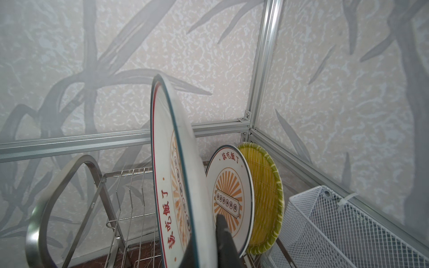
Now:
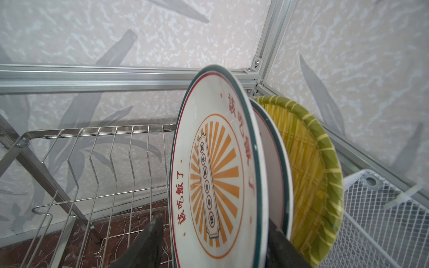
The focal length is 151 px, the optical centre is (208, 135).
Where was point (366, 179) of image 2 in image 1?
[325, 192]
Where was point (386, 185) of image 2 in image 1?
[334, 195]
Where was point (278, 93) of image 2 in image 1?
[265, 134]
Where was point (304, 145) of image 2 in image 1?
[267, 170]
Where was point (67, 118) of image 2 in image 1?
[119, 162]
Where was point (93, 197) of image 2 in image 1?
[125, 227]
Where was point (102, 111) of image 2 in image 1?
[141, 156]
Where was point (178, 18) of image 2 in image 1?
[192, 95]
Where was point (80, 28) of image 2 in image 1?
[136, 109]
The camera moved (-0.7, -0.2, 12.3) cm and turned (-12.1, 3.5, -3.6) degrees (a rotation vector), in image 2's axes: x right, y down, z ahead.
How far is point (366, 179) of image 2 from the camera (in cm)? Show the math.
Match in image 1: (325, 192)
Lens distortion: small
With the camera's turn undone = (325, 192) rotated by (12.1, -3.5, 3.6) degrees = (302, 162)
Disparity in x = 302 - 366 = -64 px
Pixels from centre = 302 - 208 = 94 px
Depth = (focal length * move right - pixels from centre * move ahead) / disparity = (151 * (-0.7) - 94 * 12.3) / (-64) = (-105.7 - 1156.2) / (-64) = -1261.9 / (-64) = 19.7 cm
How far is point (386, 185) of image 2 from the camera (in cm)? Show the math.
Match in image 1: (334, 195)
Lens distortion: small
With the camera's turn undone = (334, 195) rotated by (12.1, -3.5, 3.6) degrees = (310, 165)
Disparity in x = 310 - 386 = -76 px
Pixels from centre = 310 - 208 = 102 px
Depth = (focal length * move right - pixels from centre * move ahead) / disparity = (151 * (-0.7) - 102 * 12.3) / (-76) = (-105.7 - 1254.6) / (-76) = -1360.3 / (-76) = 17.9 cm
